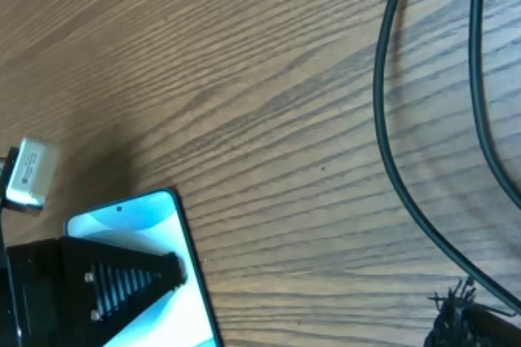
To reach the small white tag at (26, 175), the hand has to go left.
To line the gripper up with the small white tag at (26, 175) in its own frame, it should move 10.1 cm to the left and 7.2 cm down.
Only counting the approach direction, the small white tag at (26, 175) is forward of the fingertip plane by 19.0 cm.
